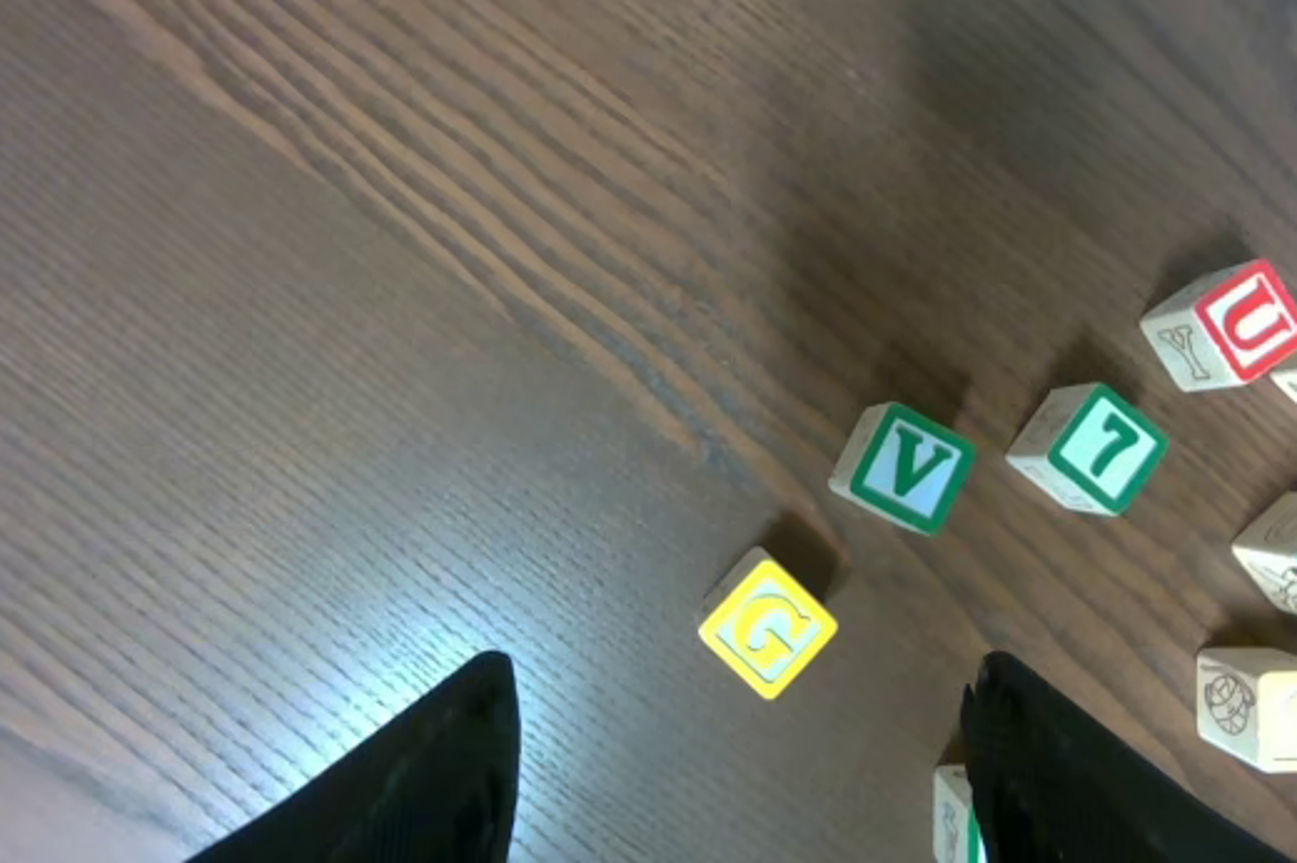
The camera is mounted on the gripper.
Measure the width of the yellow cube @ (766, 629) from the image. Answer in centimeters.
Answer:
3.3
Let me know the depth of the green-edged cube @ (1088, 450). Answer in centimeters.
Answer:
24.2
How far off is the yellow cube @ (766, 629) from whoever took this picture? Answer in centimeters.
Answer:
23.2
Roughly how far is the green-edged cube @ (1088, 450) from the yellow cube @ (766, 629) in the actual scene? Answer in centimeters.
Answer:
11.0
